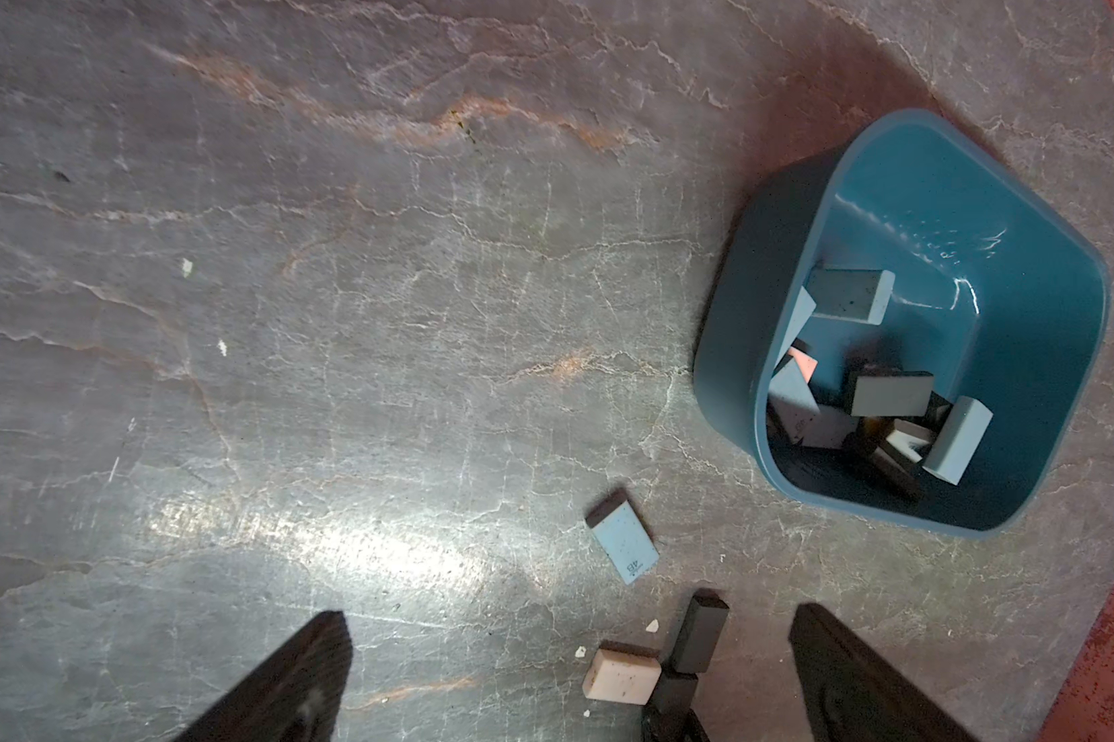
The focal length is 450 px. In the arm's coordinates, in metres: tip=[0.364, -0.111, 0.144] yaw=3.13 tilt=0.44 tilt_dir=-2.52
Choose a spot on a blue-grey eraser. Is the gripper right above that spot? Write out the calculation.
Blue-grey eraser: pixel (617, 529)
Where the gripper would land: (470, 428)
Gap right in the picture ~ 0.074 m
Gap up in the picture ~ -0.060 m
Picture right, in the arm's axes = (cos(yaw), sin(yaw)) = (cos(3.13), sin(3.13)) = (-1.000, 0.012)
Picture up, in the arm's axes = (-sin(yaw), cos(yaw)) = (-0.012, -1.000)
Move = gap right * picture right + gap up * picture up = 0.074 * (-1.000, 0.012) + (-0.060) * (-0.012, -1.000) = (-0.073, 0.061) m
Goal = tip + move = (0.364, -0.111) + (-0.073, 0.061) = (0.291, -0.050) m
Length of the move = sqrt((-0.073)**2 + 0.061**2) = 0.095 m
Lined up (within 0.02 m)? 0.095 >= 0.02, so no
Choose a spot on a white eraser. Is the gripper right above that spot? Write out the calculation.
White eraser: pixel (953, 450)
Where the gripper would land: (470, 428)
Gap right in the picture ~ 0.262 m
Gap up in the picture ~ -0.026 m
Picture right, in the arm's axes = (cos(yaw), sin(yaw)) = (cos(3.13), sin(3.13)) = (-1.000, 0.012)
Picture up, in the arm's axes = (-sin(yaw), cos(yaw)) = (-0.012, -1.000)
Move = gap right * picture right + gap up * picture up = 0.262 * (-1.000, 0.012) + (-0.026) * (-0.012, -1.000) = (-0.262, 0.029) m
Goal = tip + move = (0.364, -0.111) + (-0.262, 0.029) = (0.102, -0.082) m
Length of the move = sqrt((-0.262)**2 + 0.029**2) = 0.264 m
Lined up (within 0.02 m)? 0.264 >= 0.02, so no
